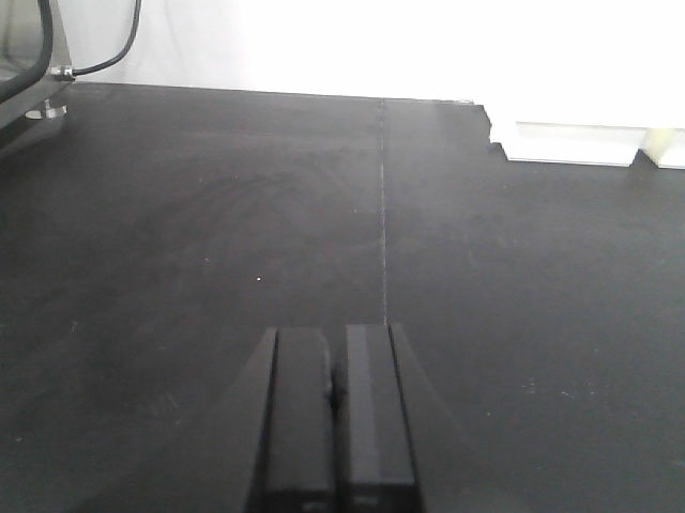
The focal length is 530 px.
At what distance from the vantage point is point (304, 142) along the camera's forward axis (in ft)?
2.01

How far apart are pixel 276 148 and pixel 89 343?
0.33 metres

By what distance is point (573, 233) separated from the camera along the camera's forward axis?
1.490 ft

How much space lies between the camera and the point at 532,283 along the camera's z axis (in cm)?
39.3

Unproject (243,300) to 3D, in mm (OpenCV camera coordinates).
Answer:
(-62, 47, 369)

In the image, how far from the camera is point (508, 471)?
0.26 metres

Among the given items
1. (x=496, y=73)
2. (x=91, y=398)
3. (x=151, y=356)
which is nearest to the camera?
(x=91, y=398)

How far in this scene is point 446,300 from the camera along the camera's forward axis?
0.37m

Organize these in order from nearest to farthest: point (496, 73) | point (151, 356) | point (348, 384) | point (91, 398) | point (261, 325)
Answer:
point (348, 384) < point (91, 398) < point (151, 356) < point (261, 325) < point (496, 73)

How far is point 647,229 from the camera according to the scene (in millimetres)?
467

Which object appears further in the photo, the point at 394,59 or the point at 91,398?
the point at 394,59

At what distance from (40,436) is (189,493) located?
0.849 feet

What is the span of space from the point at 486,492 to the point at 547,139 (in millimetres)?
549

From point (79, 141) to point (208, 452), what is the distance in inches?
23.77

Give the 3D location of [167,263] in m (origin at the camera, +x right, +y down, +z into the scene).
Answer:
(-0.126, 0.023, 0.405)

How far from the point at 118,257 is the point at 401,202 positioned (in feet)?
0.82

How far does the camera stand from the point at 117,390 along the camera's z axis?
0.984 ft

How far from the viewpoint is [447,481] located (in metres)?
0.07

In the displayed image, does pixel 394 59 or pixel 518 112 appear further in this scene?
pixel 394 59

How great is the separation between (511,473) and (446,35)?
0.60 m

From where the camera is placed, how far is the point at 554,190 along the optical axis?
20.50 inches

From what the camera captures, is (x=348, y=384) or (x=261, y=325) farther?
(x=261, y=325)

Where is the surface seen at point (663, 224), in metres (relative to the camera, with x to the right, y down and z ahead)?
(0.293, -0.008, 0.475)
